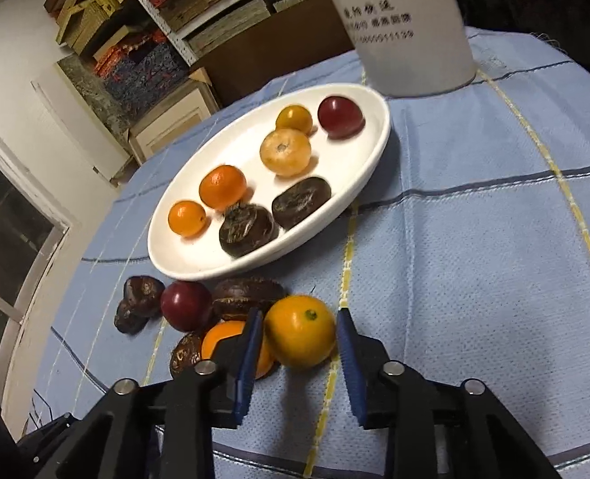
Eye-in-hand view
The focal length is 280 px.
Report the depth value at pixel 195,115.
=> Pixel 195,115 appears at a camera distance of 111.4 cm.
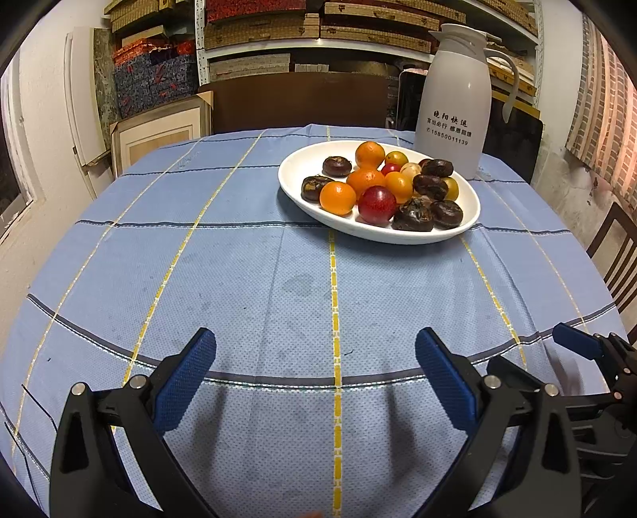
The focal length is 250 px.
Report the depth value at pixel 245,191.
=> Pixel 245,191 appears at a camera distance of 31.6 cm.
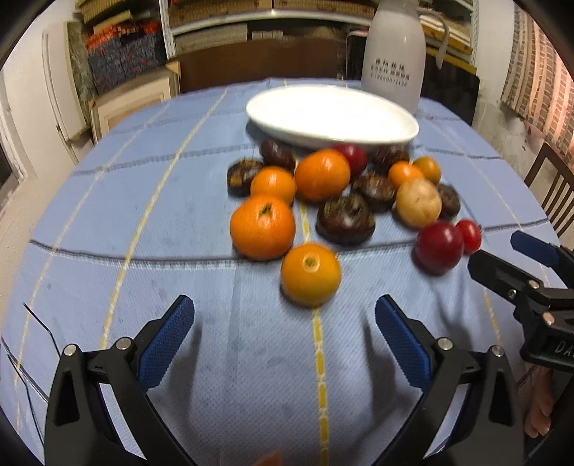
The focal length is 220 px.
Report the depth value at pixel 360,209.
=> Pixel 360,209 appears at a camera distance of 15.4 cm.
